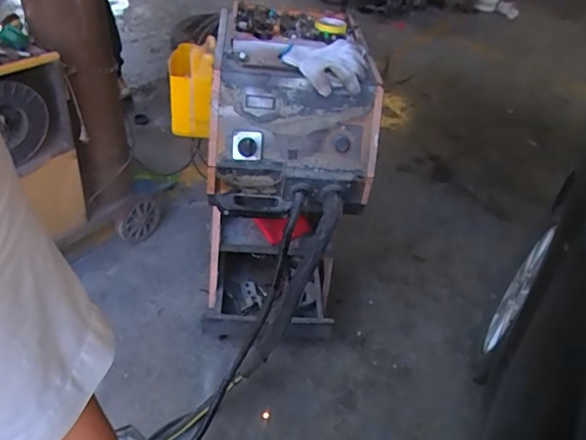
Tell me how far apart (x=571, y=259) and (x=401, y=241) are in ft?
2.345

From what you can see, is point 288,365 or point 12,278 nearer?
point 12,278

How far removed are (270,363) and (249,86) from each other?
33.20 inches

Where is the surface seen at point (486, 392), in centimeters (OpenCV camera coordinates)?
(57.0, 50.9, 142.2)

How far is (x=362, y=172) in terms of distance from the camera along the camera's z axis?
1077mm

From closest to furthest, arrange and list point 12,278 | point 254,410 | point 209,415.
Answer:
point 12,278 < point 209,415 < point 254,410

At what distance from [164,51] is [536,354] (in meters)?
2.345

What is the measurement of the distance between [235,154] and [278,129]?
108 millimetres

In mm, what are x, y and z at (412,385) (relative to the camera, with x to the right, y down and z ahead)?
(366, 505, 1478)

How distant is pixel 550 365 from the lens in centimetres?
132.8

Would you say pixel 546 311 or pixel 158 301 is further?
pixel 158 301

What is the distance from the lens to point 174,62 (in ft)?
3.741

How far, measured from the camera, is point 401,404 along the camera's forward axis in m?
1.441

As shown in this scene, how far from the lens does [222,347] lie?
1.484m

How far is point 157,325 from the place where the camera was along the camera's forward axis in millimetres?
1553

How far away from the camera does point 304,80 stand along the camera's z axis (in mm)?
1008

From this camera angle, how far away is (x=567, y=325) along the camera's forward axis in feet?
4.182

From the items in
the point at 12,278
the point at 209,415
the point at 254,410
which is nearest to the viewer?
the point at 12,278

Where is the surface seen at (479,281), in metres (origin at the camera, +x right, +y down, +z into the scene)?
(0.709, 0.235, 1.834)

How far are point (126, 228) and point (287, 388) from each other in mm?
766

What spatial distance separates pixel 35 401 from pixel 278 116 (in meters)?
0.845

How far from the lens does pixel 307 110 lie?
1.026 m

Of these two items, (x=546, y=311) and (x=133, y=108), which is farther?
(x=133, y=108)
